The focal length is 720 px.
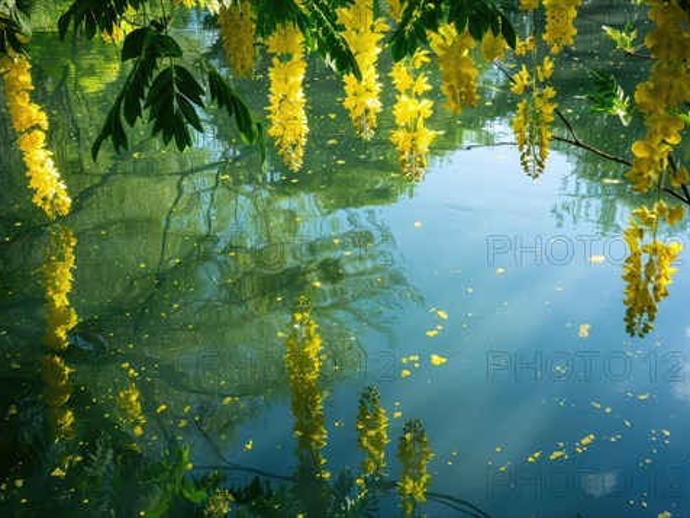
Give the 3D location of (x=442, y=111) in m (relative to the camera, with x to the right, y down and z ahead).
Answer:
(1.10, -1.66, 8.08)

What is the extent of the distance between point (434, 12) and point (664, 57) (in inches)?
25.6

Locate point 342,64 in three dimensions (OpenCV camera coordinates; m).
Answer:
(-0.01, -0.66, 2.44)

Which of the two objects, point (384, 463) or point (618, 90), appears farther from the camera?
point (384, 463)

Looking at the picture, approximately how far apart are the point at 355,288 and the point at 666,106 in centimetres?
336

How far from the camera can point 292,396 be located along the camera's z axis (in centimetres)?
363

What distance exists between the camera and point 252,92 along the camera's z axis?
9.07m

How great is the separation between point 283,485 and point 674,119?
2.28m

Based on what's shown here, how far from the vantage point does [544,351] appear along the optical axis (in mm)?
3843

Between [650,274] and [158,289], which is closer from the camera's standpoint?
[650,274]

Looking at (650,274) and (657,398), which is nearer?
(650,274)

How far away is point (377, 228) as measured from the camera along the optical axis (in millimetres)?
5358

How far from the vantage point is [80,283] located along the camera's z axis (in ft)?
15.6

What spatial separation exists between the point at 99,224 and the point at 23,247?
60cm

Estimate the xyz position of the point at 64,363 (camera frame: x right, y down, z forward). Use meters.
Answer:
(-1.54, 0.57, 3.93)

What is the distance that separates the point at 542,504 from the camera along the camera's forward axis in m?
2.87

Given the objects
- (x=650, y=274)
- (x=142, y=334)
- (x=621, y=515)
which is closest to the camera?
(x=650, y=274)

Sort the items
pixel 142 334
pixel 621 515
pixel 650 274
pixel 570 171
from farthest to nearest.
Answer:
pixel 570 171 → pixel 142 334 → pixel 621 515 → pixel 650 274

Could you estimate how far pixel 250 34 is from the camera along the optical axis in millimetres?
3003

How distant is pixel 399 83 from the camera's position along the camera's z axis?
249 centimetres

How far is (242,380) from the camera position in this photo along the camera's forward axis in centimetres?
376

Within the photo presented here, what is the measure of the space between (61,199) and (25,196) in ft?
5.52

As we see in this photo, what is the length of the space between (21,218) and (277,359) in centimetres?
302
